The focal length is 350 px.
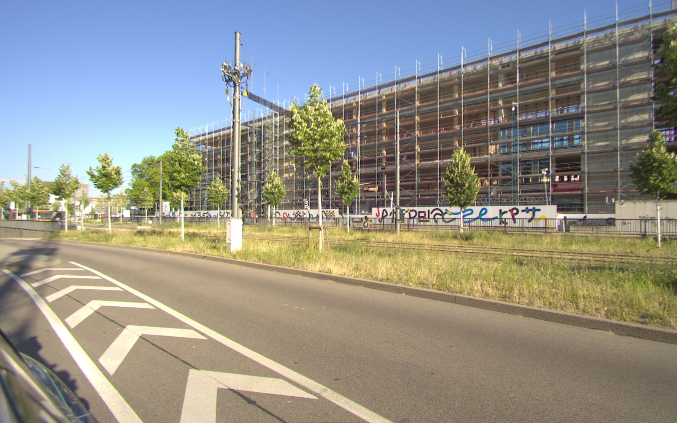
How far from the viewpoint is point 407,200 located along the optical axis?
49332mm

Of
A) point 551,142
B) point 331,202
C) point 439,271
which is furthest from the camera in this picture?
point 331,202

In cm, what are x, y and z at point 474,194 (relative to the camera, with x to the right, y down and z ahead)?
(962, -105, 2389)

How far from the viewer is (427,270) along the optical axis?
862 centimetres

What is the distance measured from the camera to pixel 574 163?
4342 cm

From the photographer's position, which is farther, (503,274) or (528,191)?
(528,191)

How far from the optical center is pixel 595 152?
3521 centimetres

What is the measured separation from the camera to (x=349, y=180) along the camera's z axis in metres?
30.5

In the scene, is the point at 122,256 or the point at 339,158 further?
the point at 122,256

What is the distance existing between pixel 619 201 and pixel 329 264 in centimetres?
3327

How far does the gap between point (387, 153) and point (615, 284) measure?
51159 mm

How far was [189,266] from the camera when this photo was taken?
412 inches

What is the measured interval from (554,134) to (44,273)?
140 feet

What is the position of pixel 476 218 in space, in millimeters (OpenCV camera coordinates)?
(14956, 833, 36739)

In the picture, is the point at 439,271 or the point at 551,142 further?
the point at 551,142

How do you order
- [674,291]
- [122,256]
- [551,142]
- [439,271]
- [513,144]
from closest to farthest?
[674,291], [439,271], [122,256], [551,142], [513,144]

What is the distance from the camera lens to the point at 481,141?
158 feet

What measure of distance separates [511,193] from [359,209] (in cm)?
2065

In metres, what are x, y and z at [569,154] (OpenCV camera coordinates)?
(24.48, -5.63, 36.42)

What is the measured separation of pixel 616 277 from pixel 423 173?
4625 centimetres

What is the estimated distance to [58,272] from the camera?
32.0ft

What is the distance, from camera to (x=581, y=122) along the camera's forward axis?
37083mm

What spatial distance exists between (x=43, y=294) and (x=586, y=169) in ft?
145
